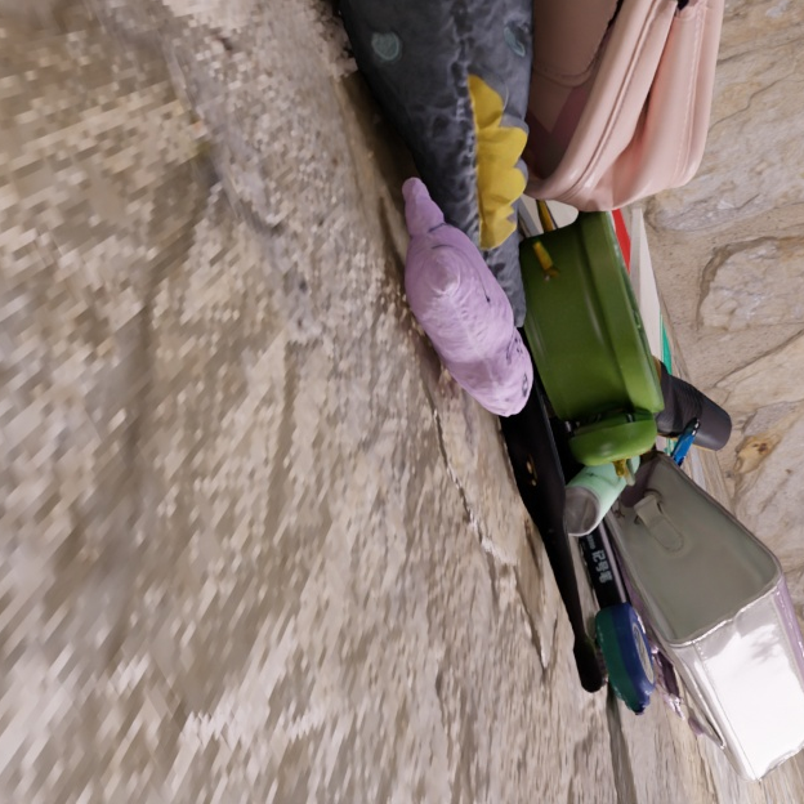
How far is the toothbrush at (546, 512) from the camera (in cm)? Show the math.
Edges: (522, 408), (603, 685)
Actual size across the view ≈ 14.6 cm
Size in pixels = √((603 - 522)² + (685 - 408)²) = 289 px
Focal length ≈ 1180 px
Distance from the camera = focal length · actual size / size in pixels = 1180 · 14.6 / 289 = 59.6 cm
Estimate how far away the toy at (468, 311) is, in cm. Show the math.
Edges: (402, 185), (528, 397)
Actual size across the view ≈ 10.8 cm
Size in pixels = √((528 - 402)² + (397 - 185)²) = 247 px
Distance from the camera = focal length · actual size / size in pixels = 1180 · 10.8 / 247 = 51.6 cm
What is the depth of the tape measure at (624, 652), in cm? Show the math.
Edges: (611, 605), (643, 712)
Actual size across the view ≈ 6.4 cm
Size in pixels = √((643 - 611)² + (712 - 605)²) = 112 px
Distance from the camera = focal length · actual size / size in pixels = 1180 · 6.4 / 112 = 67.4 cm
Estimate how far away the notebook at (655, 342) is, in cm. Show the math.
Edges: (633, 205), (671, 448)
Actual size across the view ≈ 19.3 cm
Size in pixels = √((671 - 633)² + (448 - 205)²) = 246 px
Distance from the camera = focal length · actual size / size in pixels = 1180 · 19.3 / 246 = 92.6 cm
